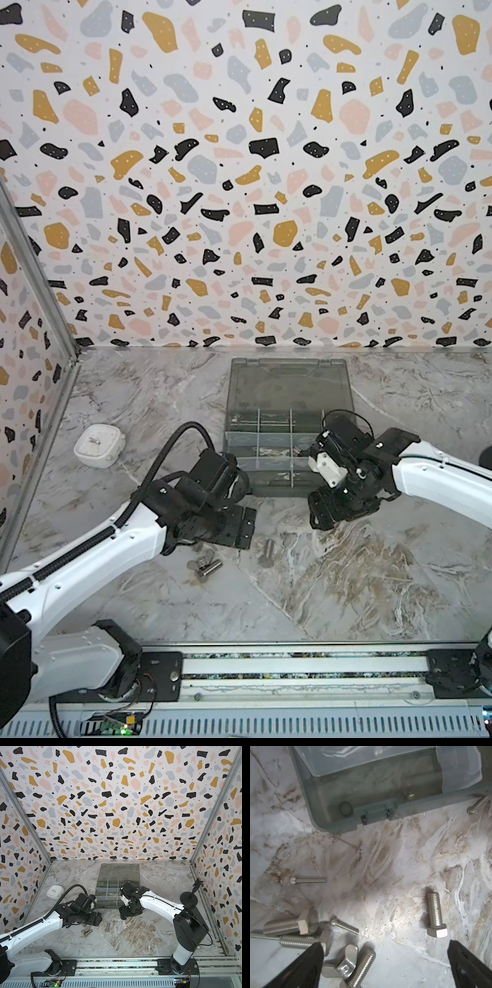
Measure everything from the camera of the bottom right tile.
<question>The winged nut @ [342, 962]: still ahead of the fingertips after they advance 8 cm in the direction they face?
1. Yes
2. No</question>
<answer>2. No</answer>
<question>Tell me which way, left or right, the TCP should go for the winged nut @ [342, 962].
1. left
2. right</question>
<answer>1. left</answer>
